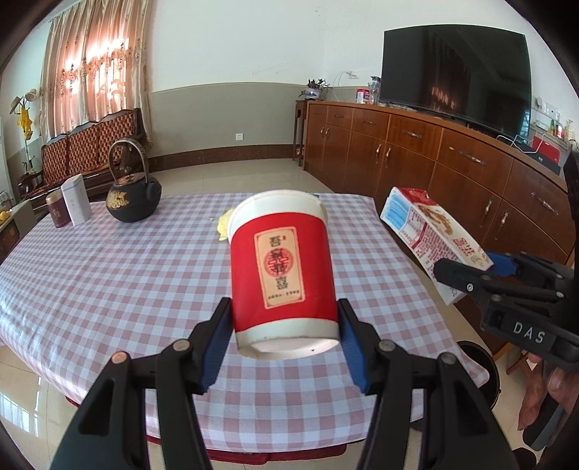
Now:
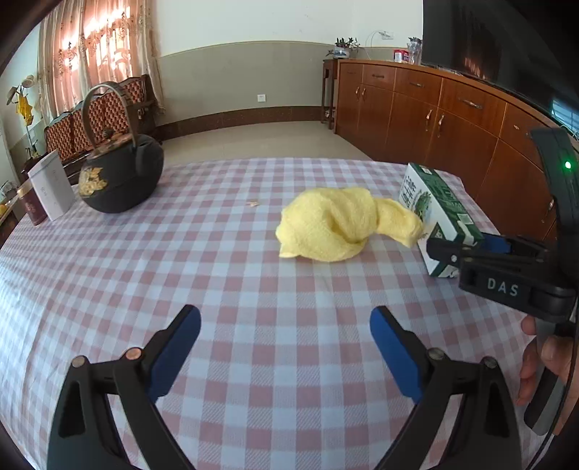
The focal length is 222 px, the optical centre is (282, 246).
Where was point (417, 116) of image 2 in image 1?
[369, 150]
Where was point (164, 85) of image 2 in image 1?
[153, 119]
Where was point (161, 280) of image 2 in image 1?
[161, 252]
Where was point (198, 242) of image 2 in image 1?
[181, 236]
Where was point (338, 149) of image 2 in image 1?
[305, 184]
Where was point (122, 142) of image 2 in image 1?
[138, 178]
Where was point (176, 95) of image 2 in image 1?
[163, 130]
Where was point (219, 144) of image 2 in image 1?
[199, 179]
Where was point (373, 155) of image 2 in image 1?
[334, 188]
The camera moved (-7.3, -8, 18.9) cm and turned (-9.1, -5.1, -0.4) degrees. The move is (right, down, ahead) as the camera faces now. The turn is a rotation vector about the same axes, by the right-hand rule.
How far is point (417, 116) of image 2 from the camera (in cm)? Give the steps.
In image 1: (369, 150)
Lens distortion: too large to triangulate
Depth by eye: about 89.5 cm
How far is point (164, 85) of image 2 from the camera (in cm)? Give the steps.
In image 1: (153, 119)
Lens distortion: too large to triangulate
Depth by eye: about 158.9 cm
